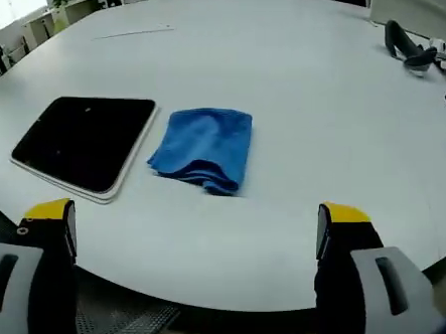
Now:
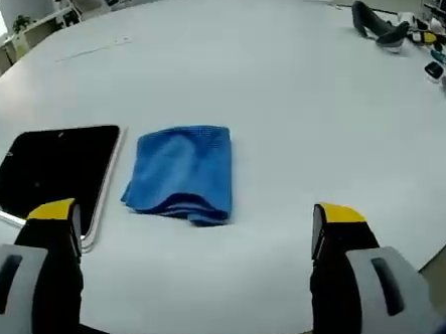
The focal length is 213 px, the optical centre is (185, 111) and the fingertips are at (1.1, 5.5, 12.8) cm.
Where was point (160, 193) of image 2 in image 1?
[183, 161]
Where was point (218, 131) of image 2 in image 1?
[243, 116]
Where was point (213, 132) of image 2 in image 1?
[238, 116]
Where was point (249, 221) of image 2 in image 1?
[259, 198]
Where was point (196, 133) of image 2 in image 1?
[223, 115]
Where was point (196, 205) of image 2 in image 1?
[213, 173]
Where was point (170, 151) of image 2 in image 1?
[198, 128]
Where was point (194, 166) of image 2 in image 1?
[217, 143]
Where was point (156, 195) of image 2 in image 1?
[179, 162]
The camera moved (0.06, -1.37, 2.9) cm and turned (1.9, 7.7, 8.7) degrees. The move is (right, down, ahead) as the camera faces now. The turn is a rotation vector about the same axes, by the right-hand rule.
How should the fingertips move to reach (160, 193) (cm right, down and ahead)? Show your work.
Match in image 1: (183, 161)
Lens distortion: too large to triangulate
Estimated depth ≈ 17.3 cm
Right of the camera ≈ -2.1 cm
Down from the camera ≈ 7.1 cm
Offset = (right, down, depth) - fingertips = (-2.1, 7.1, 17.3) - (1.1, 5.5, 12.8) = (-3.2, 1.6, 4.5) cm
Between the fingers? no
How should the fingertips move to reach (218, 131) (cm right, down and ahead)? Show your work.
Match in image 1: (243, 116)
Lens distortion: small
With the camera's turn undone = (243, 116) rotated by (-1.9, -7.7, -8.7) degrees = (214, 116)
Shift in y = 116 - 131 = -15 px
Pixels from centre = 116 - 111 = 5 px
Depth = (focal length · move down - pixels from centre · move ahead) / shift = (213 · (-1.37) - 5 · 2.9) / (-15) = (-291.81 - 14.5) / (-15) = -306.31 / (-15) = 20.4 cm
Right of the camera ≈ 3.3 cm
Down from the camera ≈ 2.0 cm
Offset = (right, down, depth) - fingertips = (3.3, 2.0, 20.4) - (1.1, 5.5, 12.8) = (2.2, -3.5, 7.6) cm
Between the fingers? no
